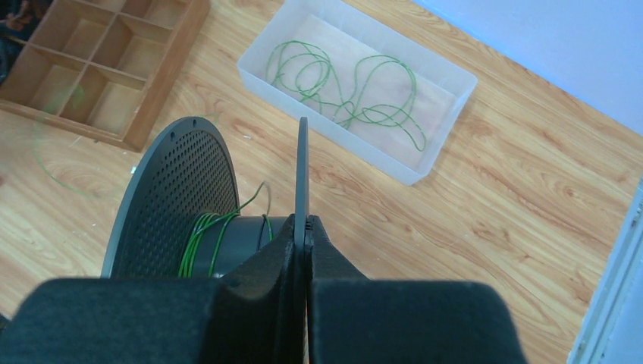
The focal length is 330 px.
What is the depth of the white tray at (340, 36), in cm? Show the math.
True size: about 18.3 cm
Edge pixels: (323, 134), (384, 26)
Apparent size = sqrt((384 - 323)^2 + (134 - 26)^2) = 124 px
Depth = focal length * true size / apparent size = 330 * 18.3 / 124 = 48.7 cm
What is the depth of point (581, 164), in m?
0.49
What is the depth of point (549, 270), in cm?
44.8
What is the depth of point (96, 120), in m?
0.46
